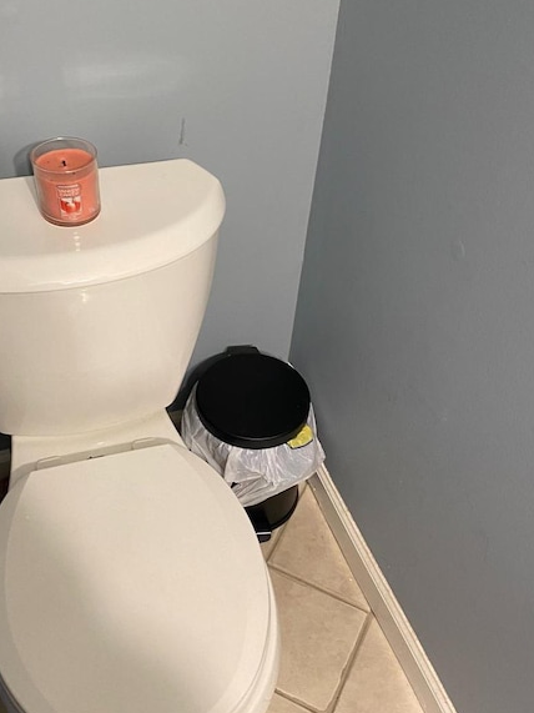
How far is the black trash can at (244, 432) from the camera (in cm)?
140.0
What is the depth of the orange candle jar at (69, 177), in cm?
102.5
